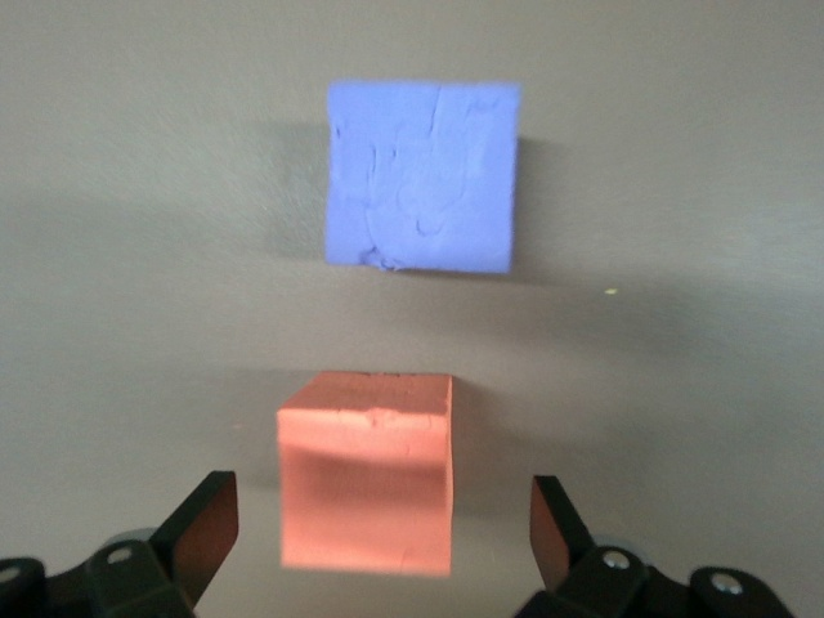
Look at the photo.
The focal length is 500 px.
distance gripper fingertips→the purple-blue cube at x=422, y=174 in centimetres? Roughly is fine. Answer: 11
How much farther forward along the gripper's pointing direction is the orange block at x=367, y=471 than the fingertips in centimetres? Roughly is fine. Answer: 1
Within 2cm, is the end effector aimed at the orange block at x=367, y=471? Answer: Yes
